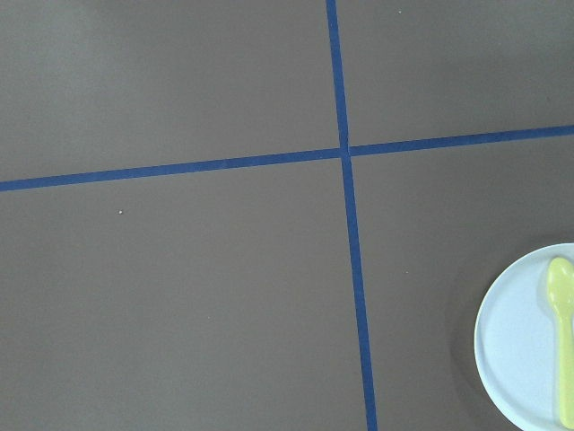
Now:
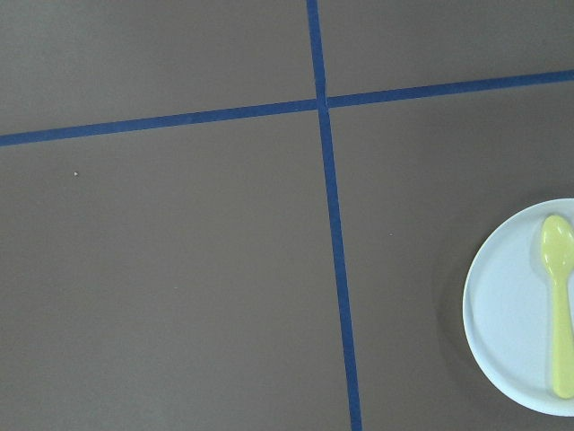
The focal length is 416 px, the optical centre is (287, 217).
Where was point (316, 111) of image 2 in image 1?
[339, 159]
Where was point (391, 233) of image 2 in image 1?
[407, 271]
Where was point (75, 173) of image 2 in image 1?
[120, 211]
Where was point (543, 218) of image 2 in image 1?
[550, 260]
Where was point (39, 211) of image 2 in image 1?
[87, 245]
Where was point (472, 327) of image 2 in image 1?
[482, 358]
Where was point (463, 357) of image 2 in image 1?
[474, 388]
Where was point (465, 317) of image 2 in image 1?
[476, 349]
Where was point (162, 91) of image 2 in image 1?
[201, 139]
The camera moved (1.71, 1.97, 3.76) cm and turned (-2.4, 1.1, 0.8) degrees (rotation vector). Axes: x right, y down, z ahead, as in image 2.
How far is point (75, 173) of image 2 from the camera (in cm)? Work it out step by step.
Match in image 1: (120, 211)
Lens distortion: small
With the camera's turn undone = (120, 211) rotated by (2.4, -1.1, -0.8) degrees = (110, 196)
Parallax in x = 110 − 75 = 35 px
Pixels from centre = 110 − 287 = -177 px
Depth = (focal length × move right − pixels from centre × move ahead) ÷ parallax = (416 × 1.71 − (-177) × 3.76) ÷ 35 = (711.36 − (-665.52)) ÷ 35 = 1376.88 ÷ 35 = 39.3 cm
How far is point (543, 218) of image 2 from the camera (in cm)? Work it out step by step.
Match in image 1: (550, 260)
Lens distortion: small
With the camera's turn undone = (550, 260) rotated by (2.4, -1.1, -0.8) degrees = (539, 238)
Parallax in y = 238 − 218 = 20 px
Pixels from centre = 238 − 217 = 21 px
Depth = (focal length × move down − pixels from centre × move ahead) ÷ parallax = (416 × 1.97 − 21 × 3.76) ÷ 20 = (819.52 − 78.96) ÷ 20 = 740.56 ÷ 20 = 37.0 cm
